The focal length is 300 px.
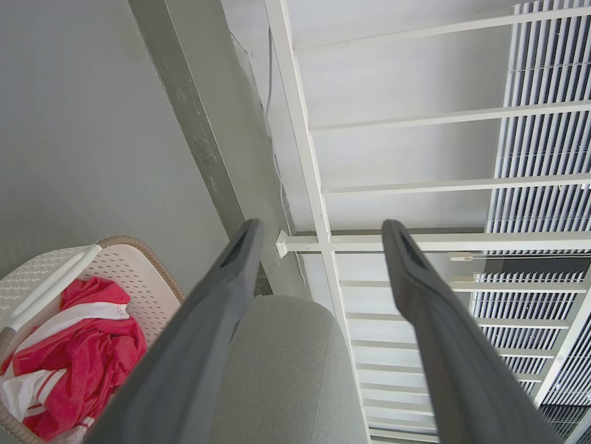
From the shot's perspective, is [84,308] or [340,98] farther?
[340,98]

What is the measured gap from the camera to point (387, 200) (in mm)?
1103

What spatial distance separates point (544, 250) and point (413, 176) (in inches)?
18.12

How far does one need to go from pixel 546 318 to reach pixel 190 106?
131.9 cm

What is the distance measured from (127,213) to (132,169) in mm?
83

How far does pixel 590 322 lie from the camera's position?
100.8cm

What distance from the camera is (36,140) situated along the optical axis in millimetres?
411

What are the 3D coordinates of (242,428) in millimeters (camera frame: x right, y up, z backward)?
(-88, -348, -514)

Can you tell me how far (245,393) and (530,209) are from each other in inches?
34.11

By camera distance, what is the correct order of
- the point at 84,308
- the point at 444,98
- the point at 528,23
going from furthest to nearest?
1. the point at 444,98
2. the point at 528,23
3. the point at 84,308

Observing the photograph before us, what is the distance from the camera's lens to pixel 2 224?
1.224ft

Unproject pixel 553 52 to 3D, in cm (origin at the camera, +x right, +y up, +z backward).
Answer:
(55.7, 36.6, -59.0)

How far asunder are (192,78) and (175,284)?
1.374ft

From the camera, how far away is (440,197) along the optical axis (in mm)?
1048

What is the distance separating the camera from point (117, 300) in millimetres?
462

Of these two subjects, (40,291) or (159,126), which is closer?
(40,291)

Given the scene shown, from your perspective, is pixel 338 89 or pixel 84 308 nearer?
pixel 84 308

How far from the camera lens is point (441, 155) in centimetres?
96.1

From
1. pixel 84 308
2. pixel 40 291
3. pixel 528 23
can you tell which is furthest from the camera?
pixel 528 23

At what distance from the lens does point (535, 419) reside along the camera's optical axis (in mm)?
49

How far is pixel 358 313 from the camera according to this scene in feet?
3.937

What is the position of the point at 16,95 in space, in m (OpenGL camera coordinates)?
(-0.362, 0.163, -0.386)

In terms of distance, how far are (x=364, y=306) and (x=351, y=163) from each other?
0.566m
